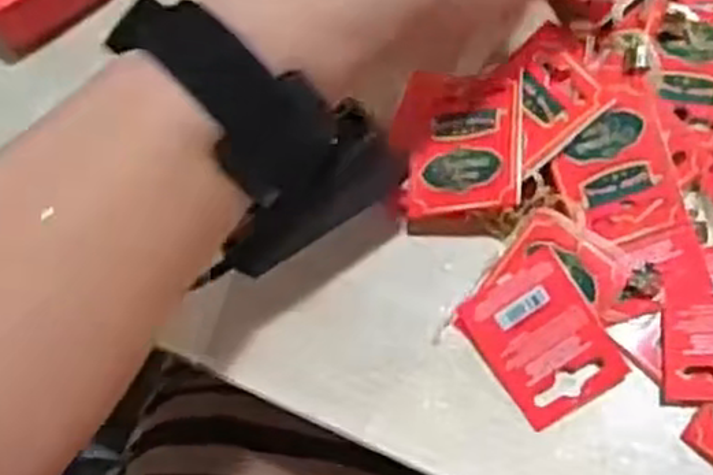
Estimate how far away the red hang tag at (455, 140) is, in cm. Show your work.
Edges: (475, 76), (475, 212)
Actual size ≈ 5.4 cm
Size in the image = 212 - 76 = 136 px
Focal length ≈ 950 px
Depth = focal length · actual size / size in the image = 950 · 5.4 / 136 = 37.7 cm
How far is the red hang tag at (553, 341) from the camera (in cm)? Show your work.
Edges: (497, 280), (587, 404)
Actual size ≈ 6.0 cm
Size in the image = √((587 - 497)² + (404 - 280)²) = 153 px
Depth = focal length · actual size / size in the image = 950 · 6.0 / 153 = 37.3 cm
